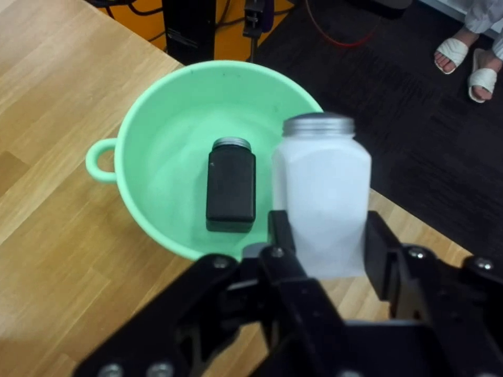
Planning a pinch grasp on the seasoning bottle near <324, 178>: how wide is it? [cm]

Approx. 4.0 centimetres.

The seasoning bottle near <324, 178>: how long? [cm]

Approx. 7.0 centimetres.

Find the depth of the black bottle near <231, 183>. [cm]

Approx. 27.6 centimetres.

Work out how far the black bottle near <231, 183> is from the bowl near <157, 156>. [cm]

Approx. 7.6 centimetres.

